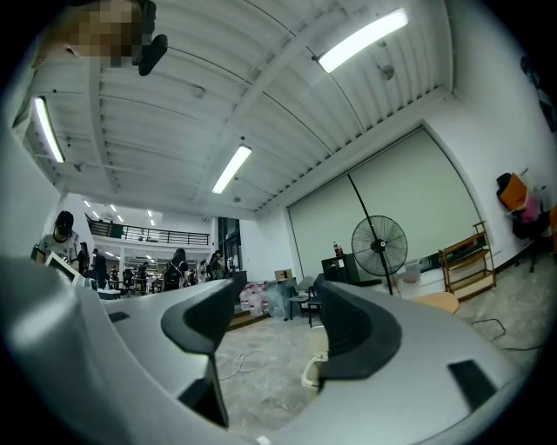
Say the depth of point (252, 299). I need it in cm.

around 261.0 centimeters

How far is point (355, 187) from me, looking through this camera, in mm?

around 2268 millimeters

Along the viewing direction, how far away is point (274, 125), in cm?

around 166.4 centimeters

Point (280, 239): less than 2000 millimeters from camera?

no

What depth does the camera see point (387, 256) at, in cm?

around 133.2 centimeters

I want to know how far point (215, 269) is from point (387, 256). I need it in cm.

around 380.3 centimeters

